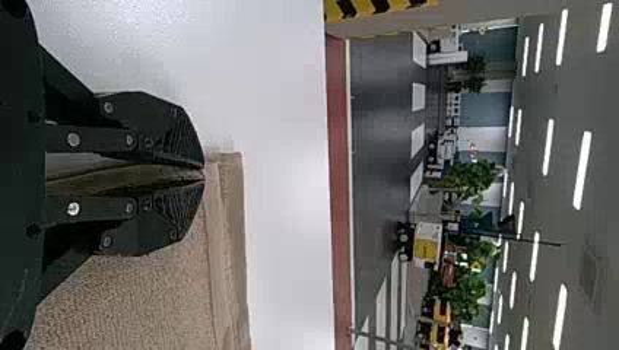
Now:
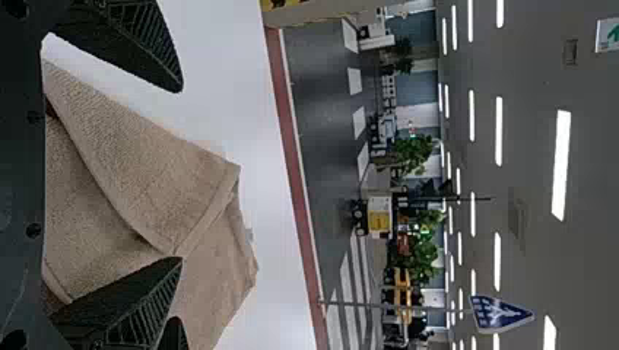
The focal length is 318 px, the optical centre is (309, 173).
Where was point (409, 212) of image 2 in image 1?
[458, 240]
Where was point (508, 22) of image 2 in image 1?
[611, 49]
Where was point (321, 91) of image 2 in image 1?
[382, 105]
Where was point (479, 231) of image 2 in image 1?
[540, 276]
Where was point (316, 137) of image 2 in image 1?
[369, 153]
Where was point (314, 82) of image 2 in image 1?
[376, 96]
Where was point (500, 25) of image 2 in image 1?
[600, 51]
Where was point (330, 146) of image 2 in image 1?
[383, 164]
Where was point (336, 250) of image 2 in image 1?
[375, 272]
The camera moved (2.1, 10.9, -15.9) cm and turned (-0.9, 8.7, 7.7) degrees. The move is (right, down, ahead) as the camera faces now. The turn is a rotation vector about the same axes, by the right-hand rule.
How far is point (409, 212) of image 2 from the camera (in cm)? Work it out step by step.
Match in image 1: (458, 240)
Lens distortion: small
With the camera's turn undone = (458, 240) rotated by (0.9, -8.7, -7.7) degrees = (409, 215)
Shift in y = 215 - 212 = 3 px, too small to triangulate
Depth ≈ 1221.1 cm
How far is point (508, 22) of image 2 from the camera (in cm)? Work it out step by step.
Match in image 1: (611, 49)
Lens distortion: small
With the camera's turn undone = (611, 49) rotated by (0.9, -8.7, -7.7) degrees = (515, 26)
Shift in x = 515 - 508 = 7 px, too small to triangulate
Depth ≈ 495.4 cm
